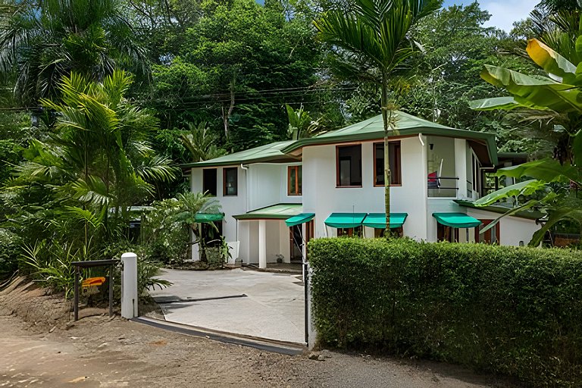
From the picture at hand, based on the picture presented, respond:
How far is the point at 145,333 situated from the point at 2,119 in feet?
66.0

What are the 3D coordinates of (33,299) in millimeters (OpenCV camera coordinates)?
(-6182, 2540, 10367)

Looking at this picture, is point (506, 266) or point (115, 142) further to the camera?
point (115, 142)

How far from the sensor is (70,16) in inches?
565

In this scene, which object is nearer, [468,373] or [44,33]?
[468,373]

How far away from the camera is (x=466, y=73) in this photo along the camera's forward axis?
93.9 feet

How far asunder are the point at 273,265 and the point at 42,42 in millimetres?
12605

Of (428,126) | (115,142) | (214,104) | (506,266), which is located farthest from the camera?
(214,104)

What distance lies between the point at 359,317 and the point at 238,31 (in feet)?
98.7

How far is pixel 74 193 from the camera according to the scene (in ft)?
35.0

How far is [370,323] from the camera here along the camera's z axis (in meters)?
6.16

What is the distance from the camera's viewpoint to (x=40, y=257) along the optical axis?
11555 mm

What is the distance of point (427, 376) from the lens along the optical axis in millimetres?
5371

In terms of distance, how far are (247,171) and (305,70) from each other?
51.6ft

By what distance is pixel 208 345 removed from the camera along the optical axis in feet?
22.9

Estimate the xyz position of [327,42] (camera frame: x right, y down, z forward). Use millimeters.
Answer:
(711, -2941, 8352)

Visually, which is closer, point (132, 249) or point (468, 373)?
point (468, 373)

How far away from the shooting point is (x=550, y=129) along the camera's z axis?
972 centimetres

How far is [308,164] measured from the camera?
16562mm

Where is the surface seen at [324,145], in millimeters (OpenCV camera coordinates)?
(1250, -1812, 15992)

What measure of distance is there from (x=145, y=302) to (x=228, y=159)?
12713 mm

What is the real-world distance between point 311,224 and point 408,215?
13.9ft

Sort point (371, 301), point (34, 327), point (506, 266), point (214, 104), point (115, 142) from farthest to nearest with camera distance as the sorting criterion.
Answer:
1. point (214, 104)
2. point (115, 142)
3. point (34, 327)
4. point (371, 301)
5. point (506, 266)
